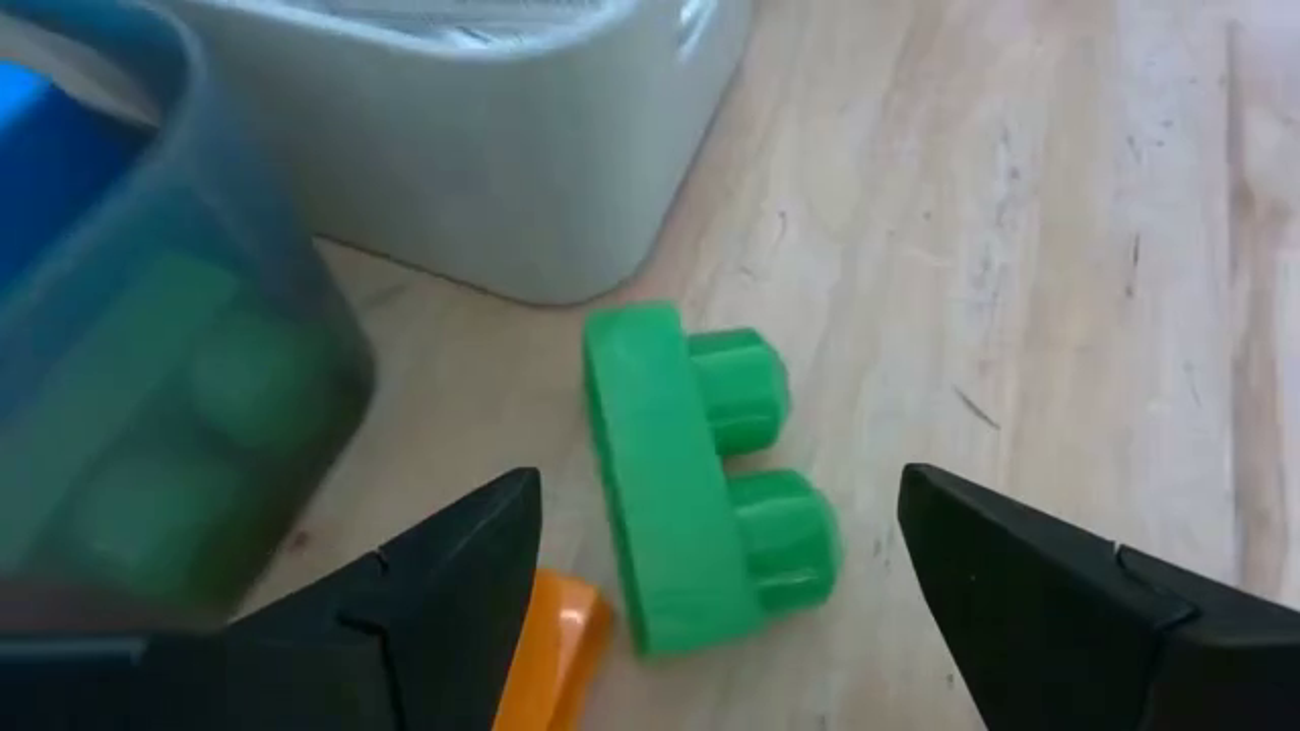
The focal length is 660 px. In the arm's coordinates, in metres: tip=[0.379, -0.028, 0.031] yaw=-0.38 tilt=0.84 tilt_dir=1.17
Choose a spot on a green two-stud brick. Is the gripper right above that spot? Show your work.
Green two-stud brick: at (691, 478)
Where the gripper would land: (712, 501)
Gap right in the picture ≈ -0.004 m
Gap up in the picture ≈ 0.004 m
Picture right, in the arm's axes = (cos(yaw), sin(yaw)) = (cos(-0.38), sin(-0.38)) = (0.929, -0.371)
Picture up, in the arm's axes = (-sin(yaw), cos(yaw)) = (0.371, 0.929)
Move = gap right · picture right + gap up · picture up = -0.004 · (0.929, -0.371) + 0.004 · (0.371, 0.929) = (-0.002, 0.005) m
New position = tip + move = (0.379, -0.028) + (-0.002, 0.005) = (0.377, -0.023) m
Distance to move = √((-0.002)² + 0.005²) = 0.005 m
Lined up (within 0.02 m)? 0.005 < 0.02, so yes
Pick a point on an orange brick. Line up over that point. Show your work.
Orange brick: at (553, 634)
Where the gripper would land: (712, 501)
Gap right in the picture ≈ -0.028 m
Gap up in the picture ≈ -0.021 m
Picture right, in the arm's axes = (cos(yaw), sin(yaw)) = (cos(-0.38), sin(-0.38)) = (0.929, -0.371)
Picture up, in the arm's axes = (-sin(yaw), cos(yaw)) = (0.371, 0.929)
Move = gap right · picture right + gap up · picture up = -0.028 · (0.929, -0.371) + (-0.021) · (0.371, 0.929) = (-0.034, -0.009) m
New position = tip + move = (0.379, -0.028) + (-0.034, -0.009) = (0.345, -0.037) m
Distance to move = √((-0.034)² + (-0.009)²) = 0.035 m
Lined up to begin with (within 0.02 m)? 0.035 ≥ 0.02, so no
